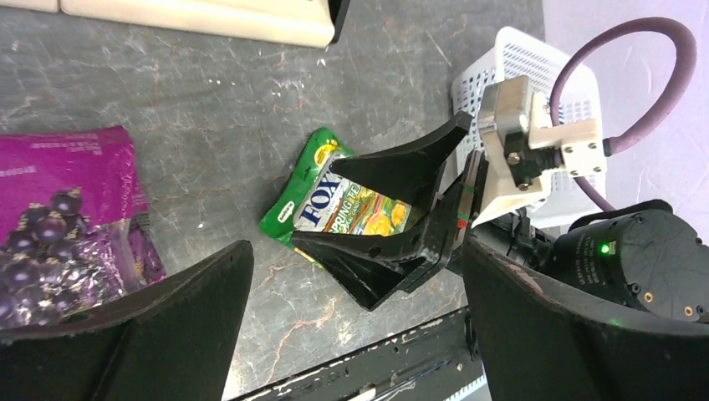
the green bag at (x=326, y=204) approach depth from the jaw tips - 0.154 m
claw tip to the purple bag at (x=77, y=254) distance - 0.171 m
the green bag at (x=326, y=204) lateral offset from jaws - Left: 0.032 m
